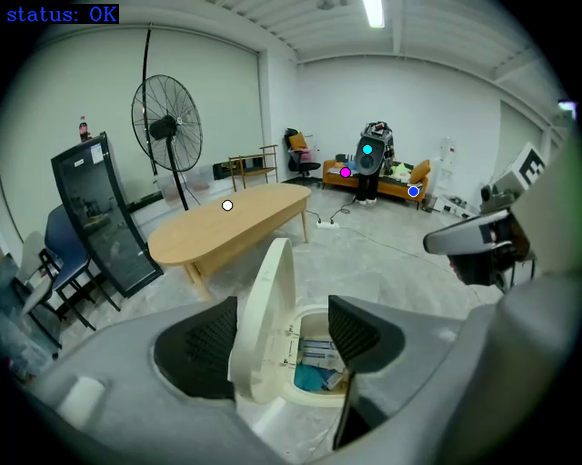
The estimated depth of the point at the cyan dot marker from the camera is 1.43 m.
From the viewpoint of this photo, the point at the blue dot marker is 1.56 m away.
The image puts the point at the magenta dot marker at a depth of 2.10 m.
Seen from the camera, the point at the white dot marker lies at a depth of 0.74 m.
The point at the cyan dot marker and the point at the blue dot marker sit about 0.96 m from each other.
